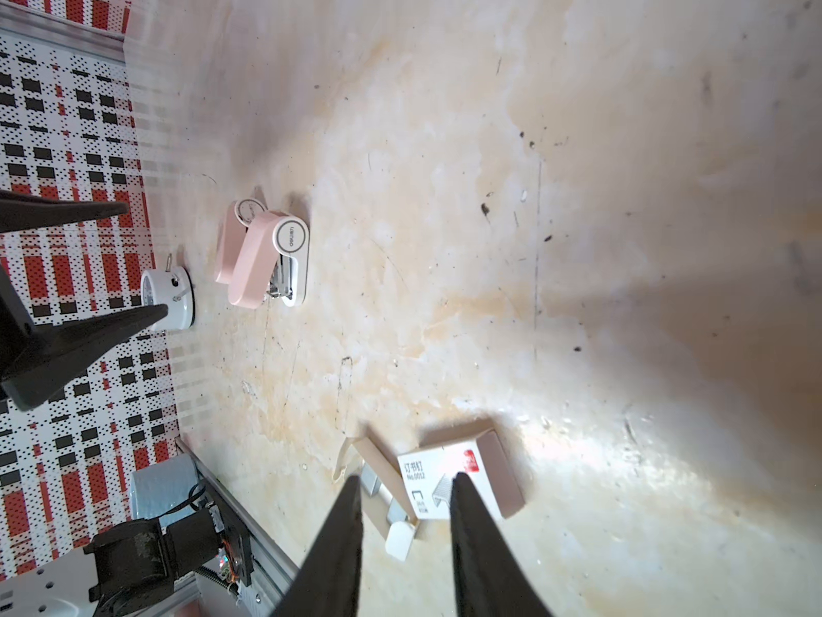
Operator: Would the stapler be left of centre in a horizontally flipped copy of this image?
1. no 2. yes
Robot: 1.
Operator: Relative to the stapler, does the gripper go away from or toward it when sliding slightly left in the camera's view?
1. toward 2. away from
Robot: 1.
